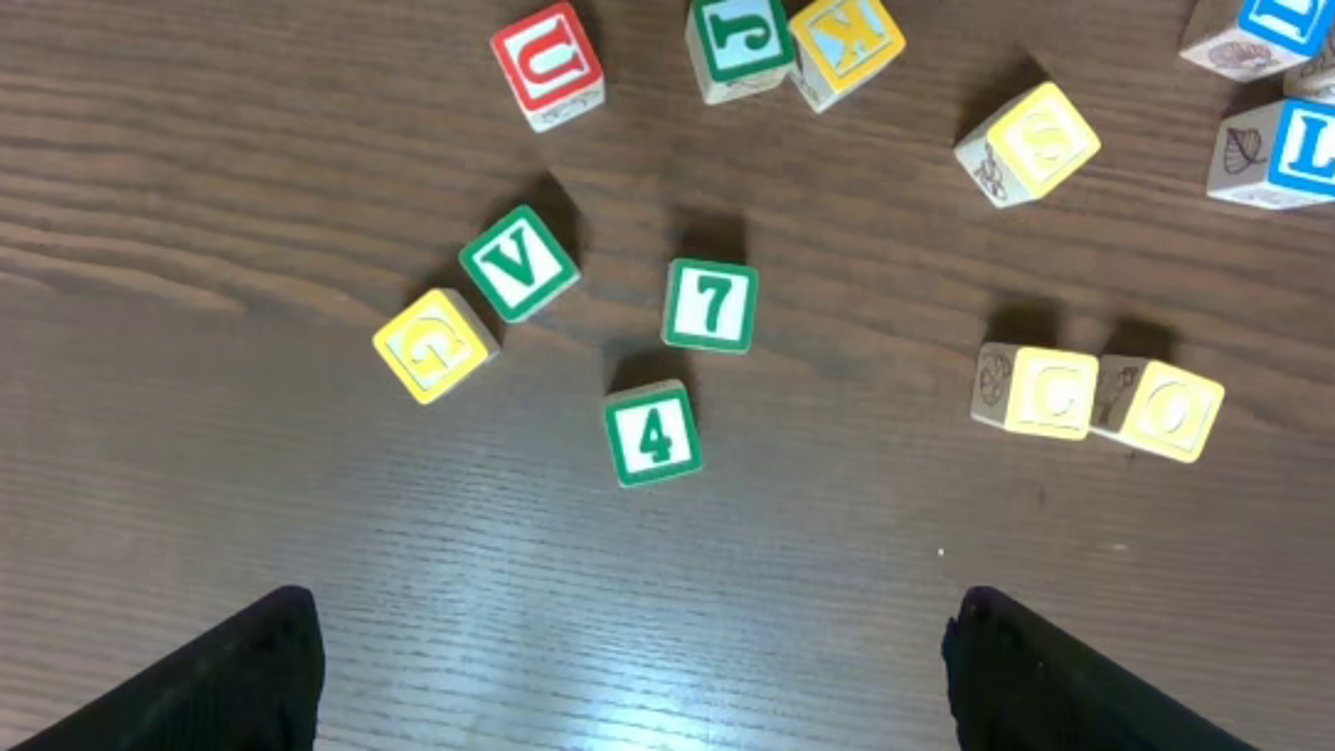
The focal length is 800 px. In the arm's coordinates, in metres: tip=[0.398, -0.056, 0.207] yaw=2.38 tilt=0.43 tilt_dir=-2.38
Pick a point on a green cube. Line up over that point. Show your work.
Green cube: at (516, 262)
Spot straight below the gripper: (611, 434)
Offset right in the picture ≈ -0.034 m
Offset up in the picture ≈ 0.059 m
Picture right, in the arm's axes = (cos(yaw), sin(yaw)) = (cos(2.38), sin(2.38)) = (-0.724, 0.690)
Picture up, in the arm's axes = (-sin(yaw), cos(yaw)) = (-0.690, -0.724)
Move = offset right × picture right + offset up × picture up = -0.034 × (-0.724, 0.690) + 0.059 × (-0.690, -0.724) = (-0.016, -0.066) m
Target = tip + move = (0.398, -0.056) + (-0.016, -0.066) = (0.382, -0.122) m
Length of the move = √((-0.016)² + (-0.066)²) = 0.068 m
Lined up to begin with (within 0.02 m)? 0.068 ≥ 0.02, so no
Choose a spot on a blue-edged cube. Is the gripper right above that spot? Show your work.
Blue-edged cube: at (1289, 148)
Spot straight below the gripper: (611, 434)
Offset right in the picture ≈ 0.232 m
Offset up in the picture ≈ 0.103 m
Picture right, in the arm's axes = (cos(yaw), sin(yaw)) = (cos(2.38), sin(2.38)) = (-0.724, 0.690)
Picture up, in the arm's axes = (-sin(yaw), cos(yaw)) = (-0.690, -0.724)
Move = offset right × picture right + offset up × picture up = 0.232 × (-0.724, 0.690) + 0.103 × (-0.690, -0.724) = (-0.239, 0.086) m
Target = tip + move = (0.398, -0.056) + (-0.239, 0.086) = (0.159, 0.030) m
Length of the move = √((-0.239)² + 0.086²) = 0.254 m
Lined up (within 0.02 m)? 0.254 ≥ 0.02, so no
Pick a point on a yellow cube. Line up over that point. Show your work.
Yellow cube: at (434, 345)
Spot straight below the gripper: (611, 434)
Offset right in the picture ≈ -0.062 m
Offset up in the picture ≈ 0.030 m
Picture right, in the arm's axes = (cos(yaw), sin(yaw)) = (cos(2.38), sin(2.38)) = (-0.724, 0.690)
Picture up, in the arm's axes = (-sin(yaw), cos(yaw)) = (-0.690, -0.724)
Move = offset right × picture right + offset up × picture up = -0.062 × (-0.724, 0.690) + 0.030 × (-0.690, -0.724) = (0.024, -0.065) m
Target = tip + move = (0.398, -0.056) + (0.024, -0.065) = (0.422, -0.121) m
Length of the move = √(0.024² + (-0.065)²) = 0.069 m
Lined up to begin with (within 0.02 m)? 0.069 ≥ 0.02, so no
